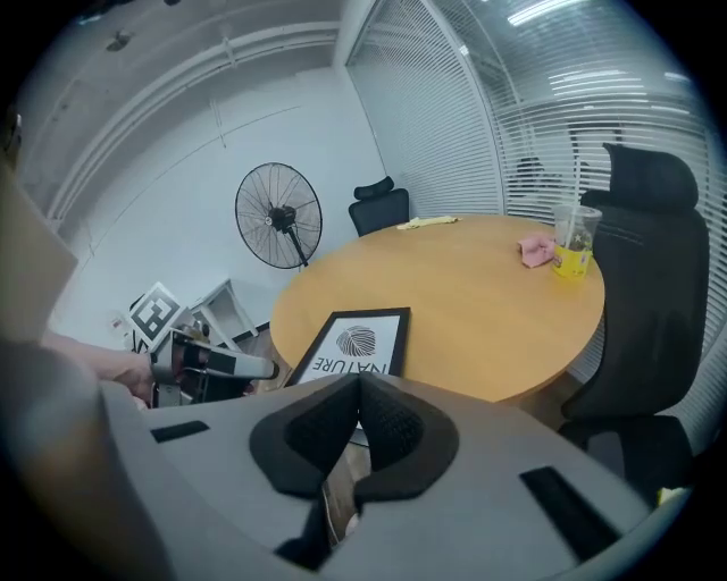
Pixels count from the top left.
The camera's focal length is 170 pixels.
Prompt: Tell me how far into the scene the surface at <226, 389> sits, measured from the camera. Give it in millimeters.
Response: 145 millimeters.

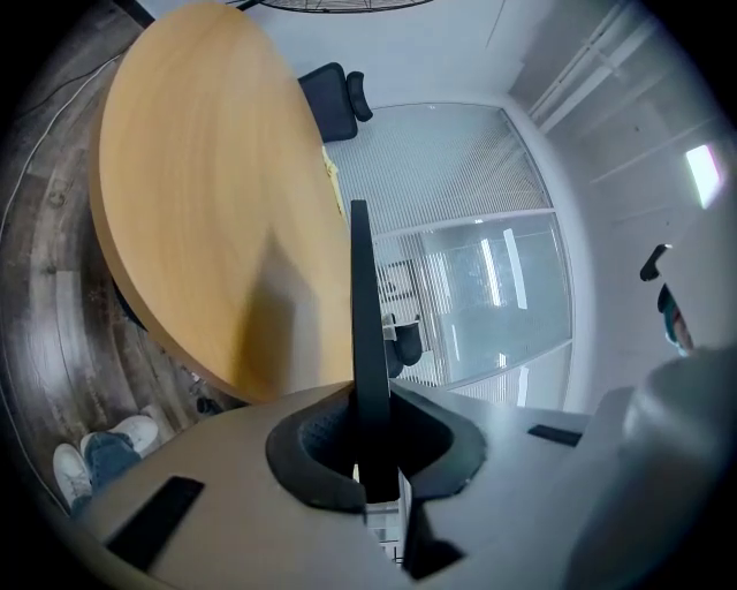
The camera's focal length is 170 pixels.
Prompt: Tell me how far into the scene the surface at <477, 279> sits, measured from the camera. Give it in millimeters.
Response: 1009 millimeters.

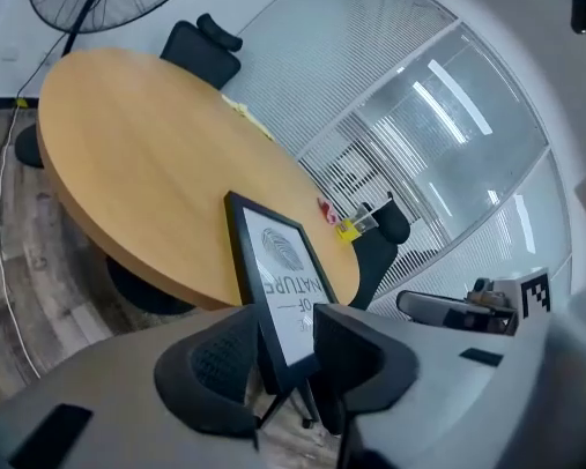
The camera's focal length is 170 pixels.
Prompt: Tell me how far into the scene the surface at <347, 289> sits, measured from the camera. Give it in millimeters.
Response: 333 millimeters.

